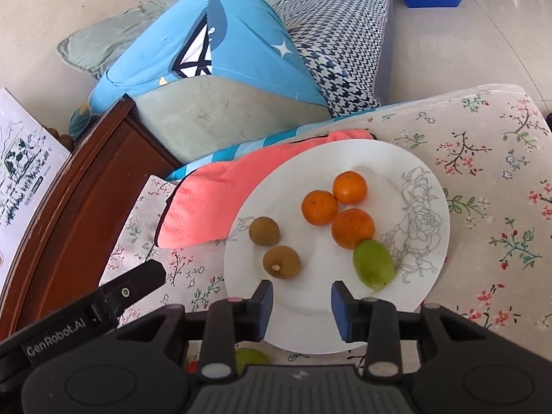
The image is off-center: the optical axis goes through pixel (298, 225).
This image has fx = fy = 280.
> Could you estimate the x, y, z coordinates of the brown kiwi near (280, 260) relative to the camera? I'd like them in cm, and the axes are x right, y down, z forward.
(-1.5, 3.2, 22.8)
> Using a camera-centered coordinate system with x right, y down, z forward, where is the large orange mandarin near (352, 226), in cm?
(4.0, 0.4, 20.8)
